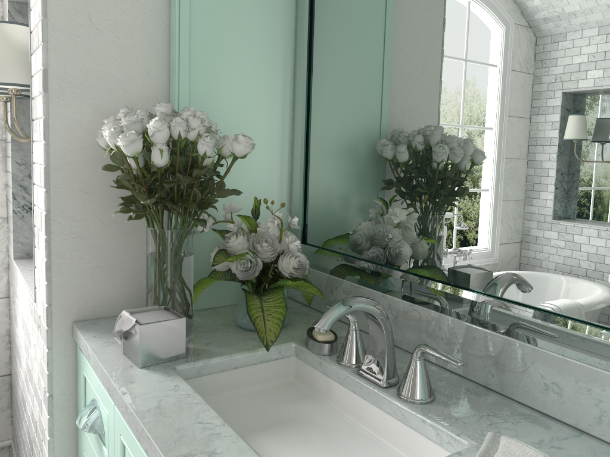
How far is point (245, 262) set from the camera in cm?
145

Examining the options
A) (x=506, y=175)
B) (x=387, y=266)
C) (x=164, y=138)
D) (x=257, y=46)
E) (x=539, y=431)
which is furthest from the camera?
(x=257, y=46)

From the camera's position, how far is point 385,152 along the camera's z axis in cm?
148

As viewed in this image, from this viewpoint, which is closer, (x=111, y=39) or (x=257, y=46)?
(x=111, y=39)

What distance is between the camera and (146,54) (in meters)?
1.60

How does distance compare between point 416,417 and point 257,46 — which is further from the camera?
point 257,46

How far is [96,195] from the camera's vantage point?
1.56 m

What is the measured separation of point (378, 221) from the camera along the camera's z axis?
4.95ft

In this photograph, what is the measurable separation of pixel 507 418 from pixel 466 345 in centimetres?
21

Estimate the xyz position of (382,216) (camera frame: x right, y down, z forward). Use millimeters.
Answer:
(220, 30, 1494)

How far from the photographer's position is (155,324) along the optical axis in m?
1.26

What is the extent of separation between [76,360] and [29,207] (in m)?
1.00

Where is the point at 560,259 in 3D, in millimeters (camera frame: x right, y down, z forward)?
(513, 106, 1058)

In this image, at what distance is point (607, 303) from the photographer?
3.23 ft

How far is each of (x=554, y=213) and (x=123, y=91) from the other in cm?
122

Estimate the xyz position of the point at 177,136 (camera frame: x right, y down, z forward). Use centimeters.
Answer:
(-32, -18, 133)

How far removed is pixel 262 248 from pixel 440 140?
56 cm

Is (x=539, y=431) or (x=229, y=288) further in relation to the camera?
(x=229, y=288)

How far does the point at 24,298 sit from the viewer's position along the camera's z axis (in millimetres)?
2001

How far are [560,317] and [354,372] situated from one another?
48 centimetres

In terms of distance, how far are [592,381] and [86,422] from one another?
1163mm

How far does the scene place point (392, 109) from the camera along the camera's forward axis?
4.75 ft

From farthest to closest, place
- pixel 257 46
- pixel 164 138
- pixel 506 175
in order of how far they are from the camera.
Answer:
pixel 257 46 > pixel 164 138 > pixel 506 175
